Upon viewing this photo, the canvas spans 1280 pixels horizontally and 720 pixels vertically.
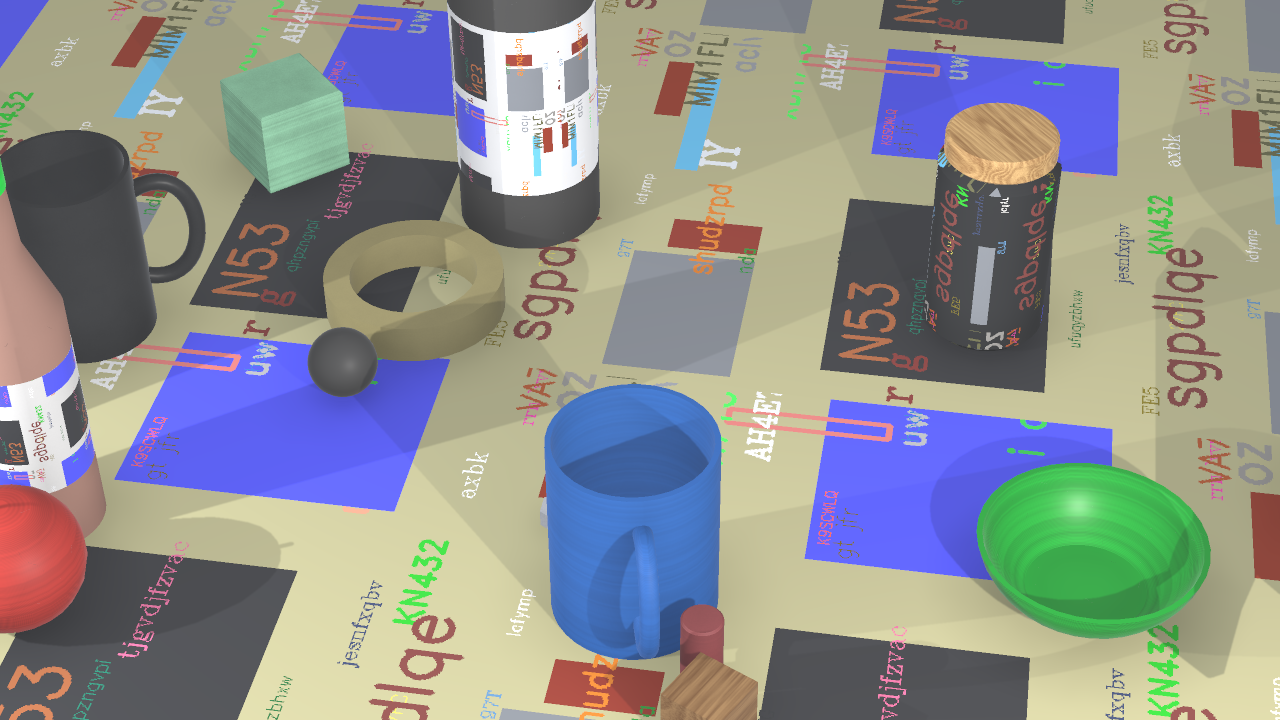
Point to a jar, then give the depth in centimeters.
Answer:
(992, 226), 127.6 centimeters

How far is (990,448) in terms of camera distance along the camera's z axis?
1274mm

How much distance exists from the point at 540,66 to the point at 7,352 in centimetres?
36.9

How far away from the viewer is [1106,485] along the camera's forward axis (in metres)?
1.208

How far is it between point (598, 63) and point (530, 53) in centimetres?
25.8

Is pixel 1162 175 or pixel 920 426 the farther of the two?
pixel 1162 175

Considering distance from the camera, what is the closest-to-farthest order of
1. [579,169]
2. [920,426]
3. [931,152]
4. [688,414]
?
[688,414]
[920,426]
[579,169]
[931,152]

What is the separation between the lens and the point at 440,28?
1.622 metres

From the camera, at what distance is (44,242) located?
1.281 m

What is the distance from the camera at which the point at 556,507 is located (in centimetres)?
111.6

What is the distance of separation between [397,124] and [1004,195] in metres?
0.455

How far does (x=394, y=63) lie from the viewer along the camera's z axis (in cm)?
158.7

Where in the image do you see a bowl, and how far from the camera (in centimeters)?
(1092, 549), 120.6 centimeters

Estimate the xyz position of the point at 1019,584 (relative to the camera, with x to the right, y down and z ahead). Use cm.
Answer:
(19.6, 11.6, 118.3)

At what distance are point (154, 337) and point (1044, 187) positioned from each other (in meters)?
0.525

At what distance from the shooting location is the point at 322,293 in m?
1.387

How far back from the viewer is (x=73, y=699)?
1.135 m

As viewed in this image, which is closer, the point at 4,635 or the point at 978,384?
the point at 4,635

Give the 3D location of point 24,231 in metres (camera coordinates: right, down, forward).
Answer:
(-0.344, -0.072, 1.280)
